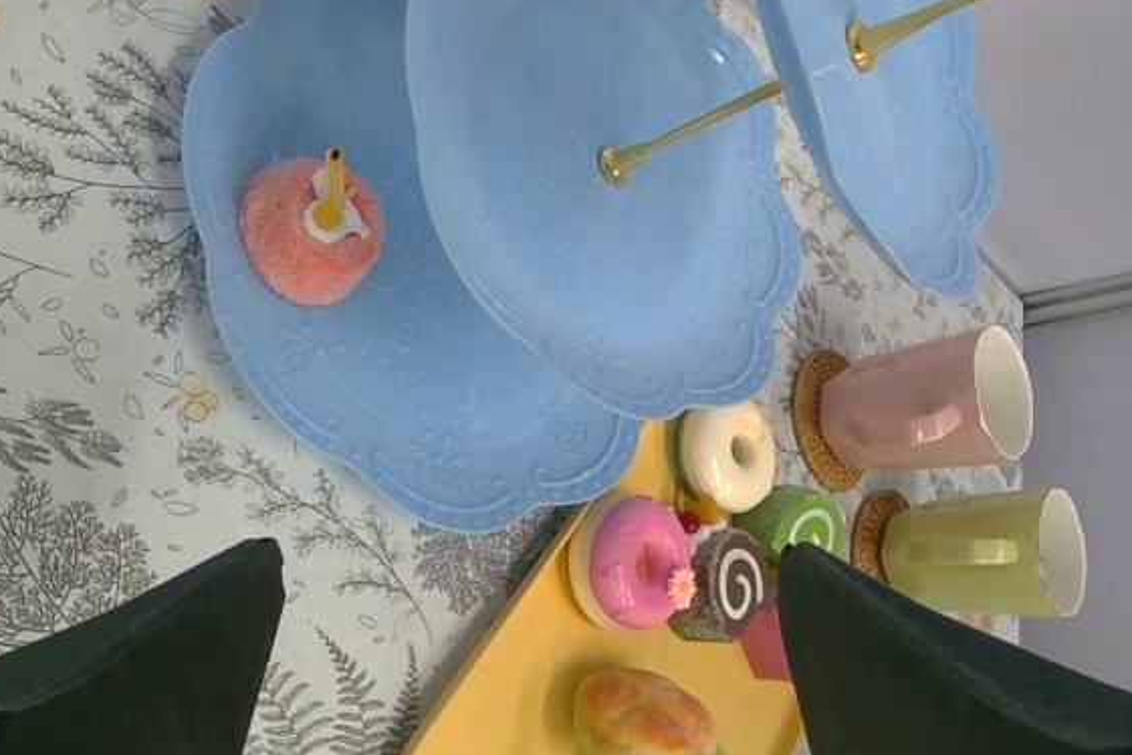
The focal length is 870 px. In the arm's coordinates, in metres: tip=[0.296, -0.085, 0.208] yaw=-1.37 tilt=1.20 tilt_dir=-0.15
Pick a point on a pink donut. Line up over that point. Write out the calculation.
Pink donut: pixel (630, 548)
Going straight down, the gripper lands at: (151, 581)
Gap right in the picture ≈ 0.207 m
Gap up in the picture ≈ 0.020 m
Picture right, in the arm's axes = (cos(yaw), sin(yaw)) = (cos(-1.37), sin(-1.37)) = (0.199, -0.980)
Picture up, in the arm's axes = (-sin(yaw), cos(yaw)) = (0.980, 0.199)
Move = gap right · picture right + gap up · picture up = 0.207 · (0.199, -0.980) + 0.020 · (0.980, 0.199) = (0.061, -0.199) m
Goal = tip + move = (0.296, -0.085) + (0.061, -0.199) = (0.357, -0.284) m
Distance to move = √(0.061² + (-0.199)²) = 0.208 m
Lined up before the move (within 0.02 m)? 0.208 ≥ 0.02, so no
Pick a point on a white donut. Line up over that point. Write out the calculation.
White donut: pixel (725, 455)
Going straight down, the gripper lands at: (151, 581)
Gap right in the picture ≈ 0.284 m
Gap up in the picture ≈ 0.074 m
Picture right, in the arm's axes = (cos(yaw), sin(yaw)) = (cos(-1.37), sin(-1.37)) = (0.199, -0.980)
Picture up, in the arm's axes = (-sin(yaw), cos(yaw)) = (0.980, 0.199)
Move = gap right · picture right + gap up · picture up = 0.284 · (0.199, -0.980) + 0.074 · (0.980, 0.199) = (0.129, -0.264) m
Goal = tip + move = (0.296, -0.085) + (0.129, -0.264) = (0.425, -0.349) m
Distance to move = √(0.129² + (-0.264)²) = 0.294 m
Lined up before the move (within 0.02 m)? 0.294 ≥ 0.02, so no
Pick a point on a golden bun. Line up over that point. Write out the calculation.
Golden bun: pixel (642, 723)
Going straight down, the gripper lands at: (151, 581)
Gap right in the picture ≈ 0.196 m
Gap up in the picture ≈ -0.058 m
Picture right, in the arm's axes = (cos(yaw), sin(yaw)) = (cos(-1.37), sin(-1.37)) = (0.199, -0.980)
Picture up, in the arm's axes = (-sin(yaw), cos(yaw)) = (0.980, 0.199)
Move = gap right · picture right + gap up · picture up = 0.196 · (0.199, -0.980) + (-0.058) · (0.980, 0.199) = (-0.018, -0.204) m
Goal = tip + move = (0.296, -0.085) + (-0.018, -0.204) = (0.278, -0.289) m
Distance to move = √((-0.018)² + (-0.204)²) = 0.205 m
Lined up before the move (within 0.02 m)? 0.205 ≥ 0.02, so no
